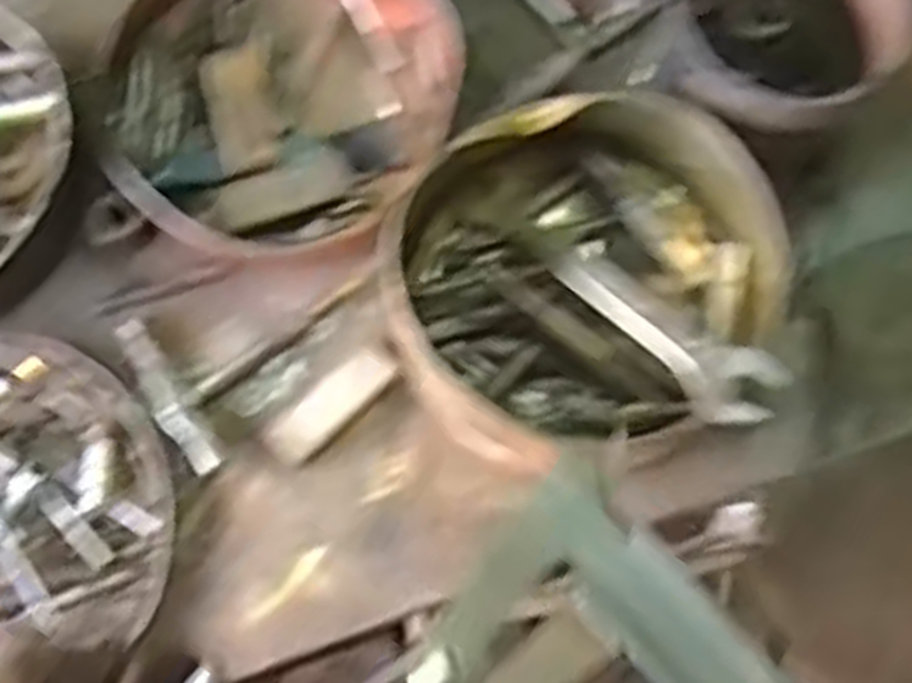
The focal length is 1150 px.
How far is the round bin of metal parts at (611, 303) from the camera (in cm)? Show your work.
Opposite edges: (379, 279), (792, 279)
True size ≈ 22.0 cm
Size in the image = 792 - 379 = 413 px
Depth = focal length × true size / size in the image = 1150 × 22.0 / 413 = 61.3 cm
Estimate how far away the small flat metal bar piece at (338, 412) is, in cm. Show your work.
Opposite edges: (273, 456), (390, 356)
True size ≈ 8.5 cm
Size in the image = √((390 - 273)² + (456 - 356)²) = 154 px
Depth = focal length × true size / size in the image = 1150 × 8.5 / 154 = 63.5 cm
